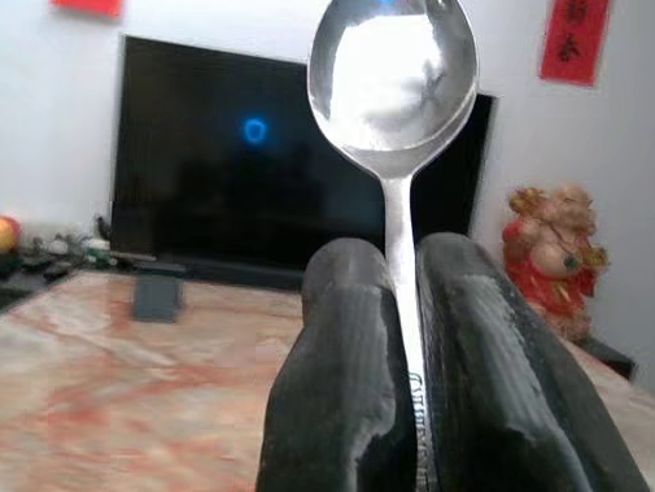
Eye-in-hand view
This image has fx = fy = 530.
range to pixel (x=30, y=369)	52.2 centimeters
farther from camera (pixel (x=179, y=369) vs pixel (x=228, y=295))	Pixel (x=228, y=295)
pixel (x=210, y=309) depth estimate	81.1 centimeters
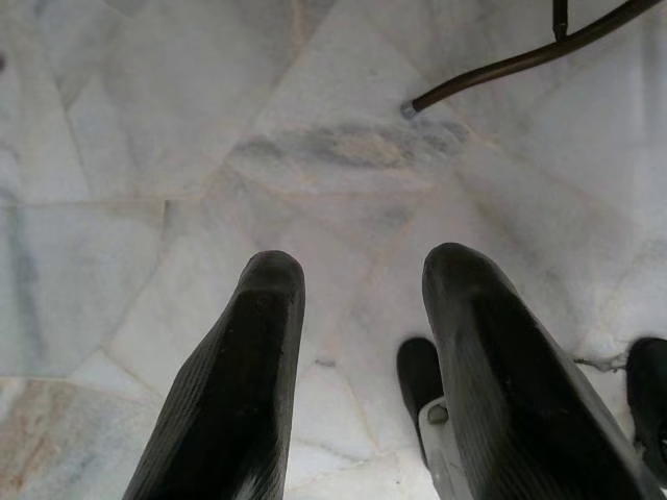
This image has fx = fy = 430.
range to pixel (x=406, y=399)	62.0 centimeters
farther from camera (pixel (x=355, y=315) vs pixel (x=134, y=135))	Pixel (x=134, y=135)
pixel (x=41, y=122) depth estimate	84.4 centimeters
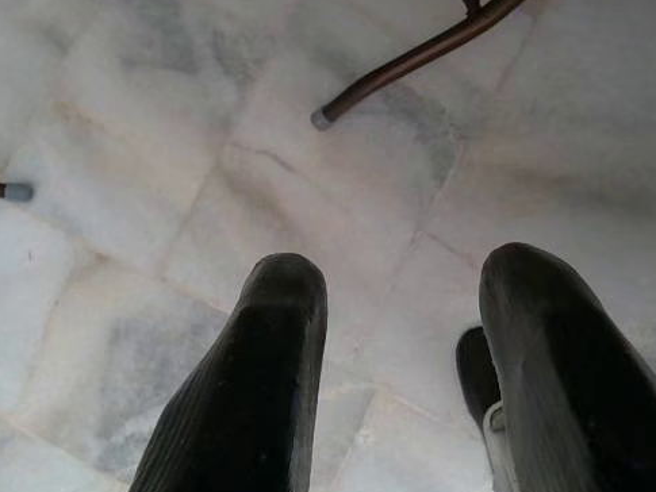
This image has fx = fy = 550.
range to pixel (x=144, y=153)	75.2 centimeters
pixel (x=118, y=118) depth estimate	77.0 centimeters
